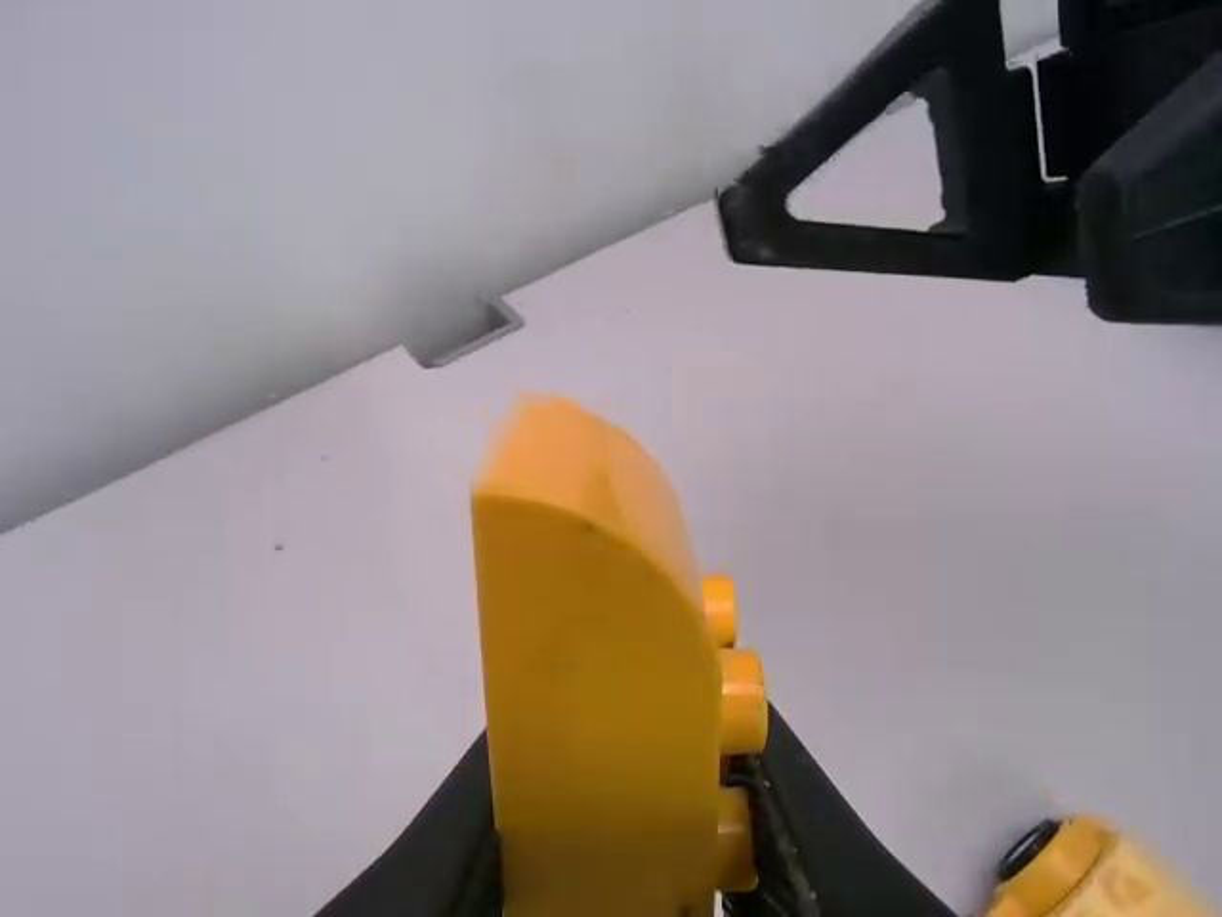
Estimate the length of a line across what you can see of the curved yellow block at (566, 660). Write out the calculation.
Actual size ≈ 1.9 cm
Endpoints: (483, 667), (717, 650)
Size in pixels = √((717 - 483)² + (667 - 650)²) = 235 px
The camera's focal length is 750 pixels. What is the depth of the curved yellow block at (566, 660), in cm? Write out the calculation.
Depth = focal length · actual size / size in pixels = 750 · 1.9 / 235 = 6.1 cm
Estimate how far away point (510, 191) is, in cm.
43.9
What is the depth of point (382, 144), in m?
0.374
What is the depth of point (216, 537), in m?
0.345
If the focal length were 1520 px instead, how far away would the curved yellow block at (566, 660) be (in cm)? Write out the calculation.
Depth = focal length · actual size / size in pixels = 1520 · 1.9 / 235 = 12.3 cm
